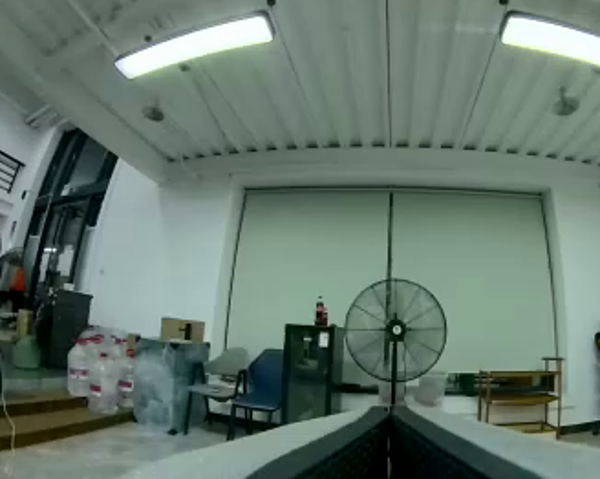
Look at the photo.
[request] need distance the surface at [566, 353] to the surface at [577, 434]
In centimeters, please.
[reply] 83 centimetres
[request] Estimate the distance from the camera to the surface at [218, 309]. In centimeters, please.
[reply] 297 centimetres
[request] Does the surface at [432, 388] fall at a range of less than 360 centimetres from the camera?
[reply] Yep
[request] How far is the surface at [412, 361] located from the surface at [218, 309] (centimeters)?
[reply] 205 centimetres
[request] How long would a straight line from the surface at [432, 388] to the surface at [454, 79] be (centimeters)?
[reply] 257 centimetres
